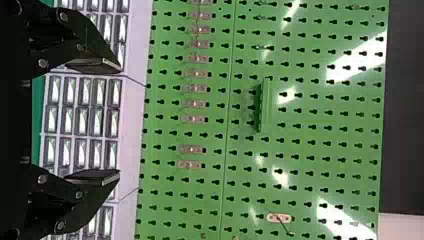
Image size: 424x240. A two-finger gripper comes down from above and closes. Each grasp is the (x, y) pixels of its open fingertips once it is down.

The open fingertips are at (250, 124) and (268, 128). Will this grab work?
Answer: No

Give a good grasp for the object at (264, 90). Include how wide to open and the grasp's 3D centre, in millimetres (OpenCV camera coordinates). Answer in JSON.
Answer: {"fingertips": [[255, 107], [272, 109]], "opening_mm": 52, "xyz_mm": [155, -41, 652]}

